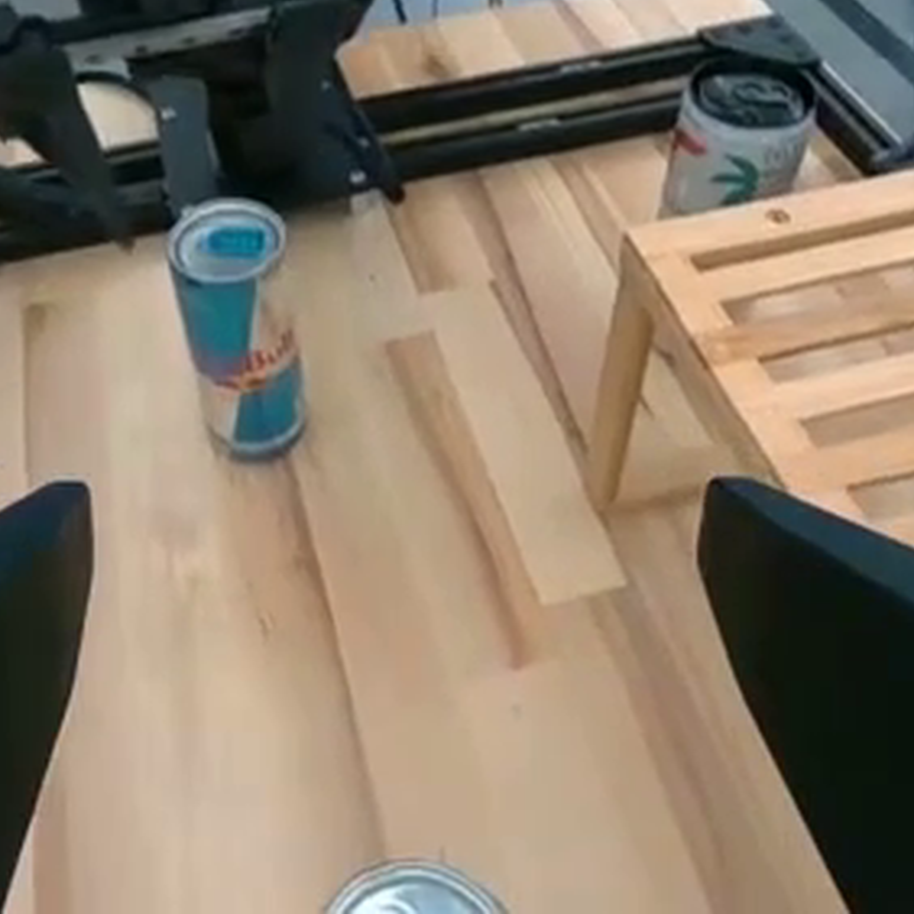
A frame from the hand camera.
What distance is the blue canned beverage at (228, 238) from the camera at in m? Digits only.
0.462
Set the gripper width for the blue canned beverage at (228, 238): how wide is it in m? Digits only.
0.047
